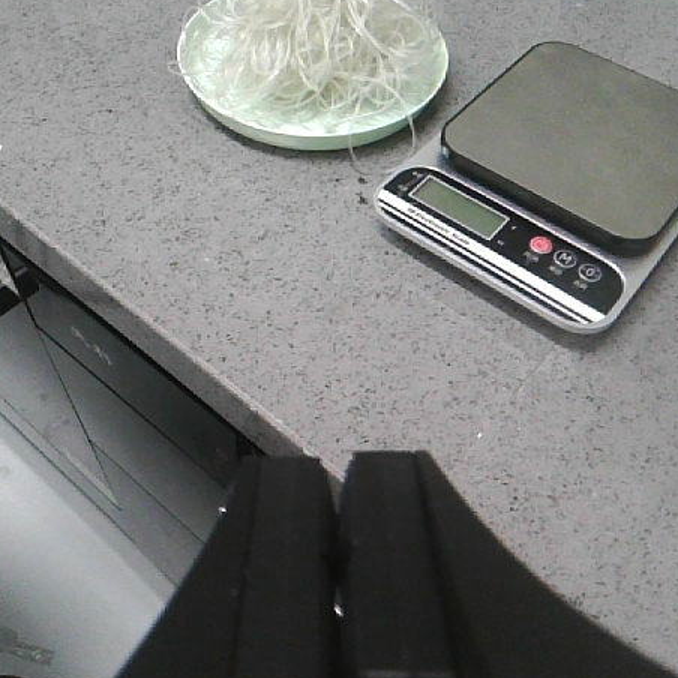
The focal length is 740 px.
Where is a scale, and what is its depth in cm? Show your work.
Location: (561, 183)
Opposite edges: (468, 104), (666, 250)
Size in the image = √((666 - 468)² + (250 - 104)²) = 246 px
Real size ≈ 14.3 cm
Distance = focal length · real size / size in the image = 740 · 14.3 / 246 = 43.0 cm
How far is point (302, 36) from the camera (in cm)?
45.7
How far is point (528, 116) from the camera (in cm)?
45.0
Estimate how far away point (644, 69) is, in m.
0.547
